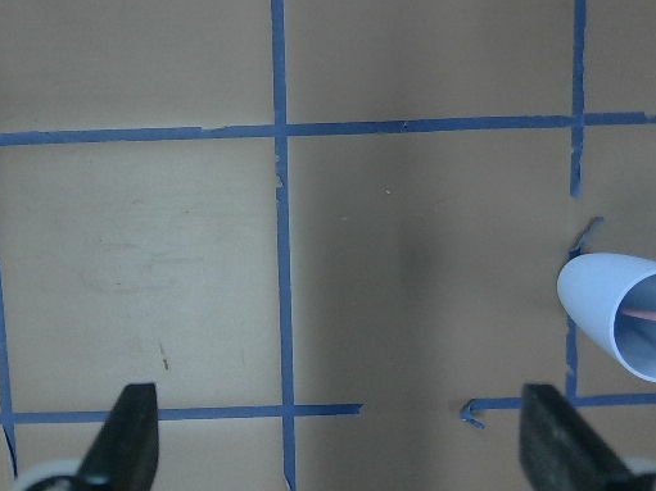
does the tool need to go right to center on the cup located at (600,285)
yes

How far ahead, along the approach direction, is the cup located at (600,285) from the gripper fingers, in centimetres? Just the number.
26.0

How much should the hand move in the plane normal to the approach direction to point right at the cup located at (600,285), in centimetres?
20.6 right, 4.3 down

